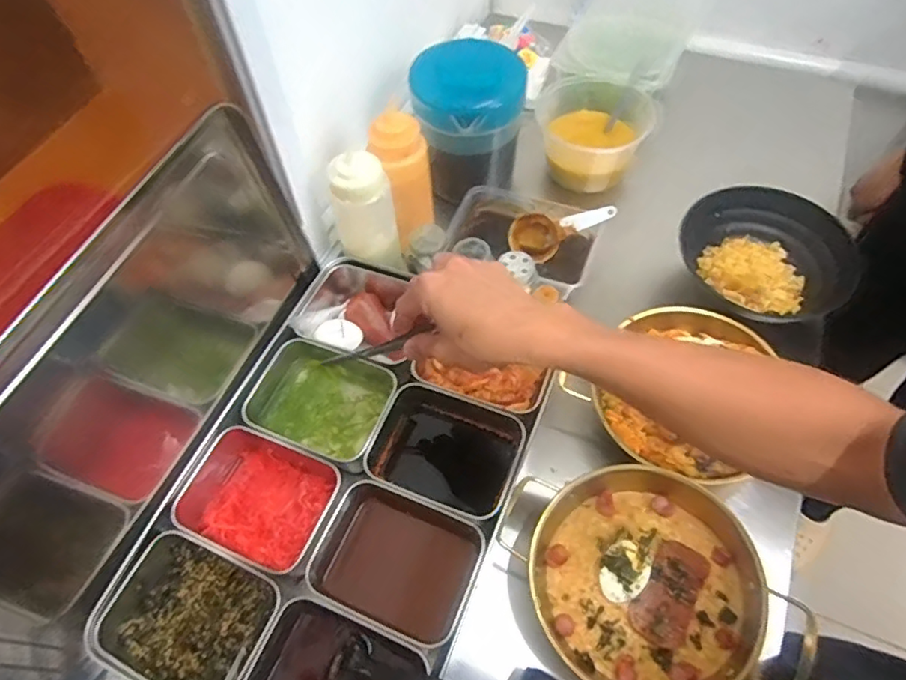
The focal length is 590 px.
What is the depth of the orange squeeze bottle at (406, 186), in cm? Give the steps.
Edge pixels: (384, 110), (424, 226)
Actual size across the view: about 13.8 cm
Apparent size = sqrt((424 - 384)^2 + (226 - 110)^2) = 123 px
Distance from the camera = focal length * actual size / apparent size = 590 * 13.8 / 123 = 66.2 cm
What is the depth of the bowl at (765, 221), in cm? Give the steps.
Edge pixels: (680, 253), (859, 253)
Actual size across the view: about 20.8 cm
Apparent size = 859 - 680 = 179 px
Distance from the camera = focal length * actual size / apparent size = 590 * 20.8 / 179 = 68.6 cm
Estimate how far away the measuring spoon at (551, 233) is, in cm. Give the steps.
Edge pixels: (509, 227), (614, 217)
Actual size across the view: about 12.6 cm
Apparent size = sqrt((614 - 509)^2 + (227 - 217)^2) = 105 px
Distance from the camera = focal length * actual size / apparent size = 590 * 12.6 / 105 = 70.8 cm
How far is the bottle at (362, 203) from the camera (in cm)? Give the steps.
Edge pixels: (357, 150), (379, 266)
Actual size across the view: about 12.7 cm
Apparent size = sqrt((379 - 357)^2 + (266 - 150)^2) = 118 px
Distance from the camera = focal length * actual size / apparent size = 590 * 12.7 / 118 = 63.5 cm
